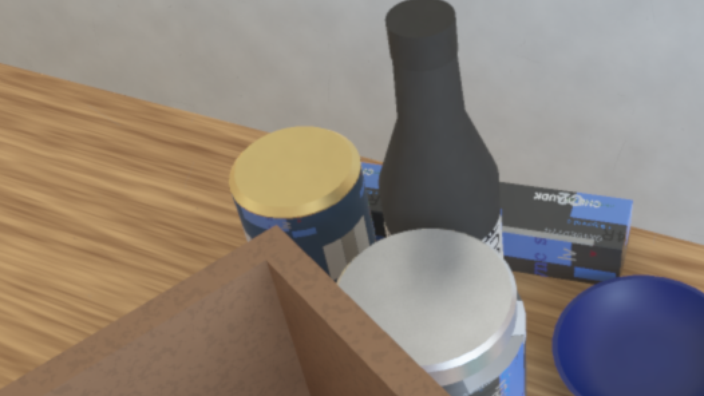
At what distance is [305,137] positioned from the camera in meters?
0.55

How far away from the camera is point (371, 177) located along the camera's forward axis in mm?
622

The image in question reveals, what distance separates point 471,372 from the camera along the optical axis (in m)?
0.38

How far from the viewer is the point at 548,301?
57.3 cm

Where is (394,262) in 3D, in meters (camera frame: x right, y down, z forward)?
(0.019, 0.029, 0.419)

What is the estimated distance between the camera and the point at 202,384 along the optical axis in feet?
1.13

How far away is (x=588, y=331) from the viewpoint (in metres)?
0.54

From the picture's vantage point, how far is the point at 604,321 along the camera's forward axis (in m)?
0.55

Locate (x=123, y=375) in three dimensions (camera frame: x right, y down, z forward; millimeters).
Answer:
(-75, 59, 318)

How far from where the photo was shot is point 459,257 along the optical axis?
16.34 inches

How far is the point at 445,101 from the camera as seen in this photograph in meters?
0.41

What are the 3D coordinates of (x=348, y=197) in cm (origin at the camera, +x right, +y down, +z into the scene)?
(-0.2, 0.0, 51.7)
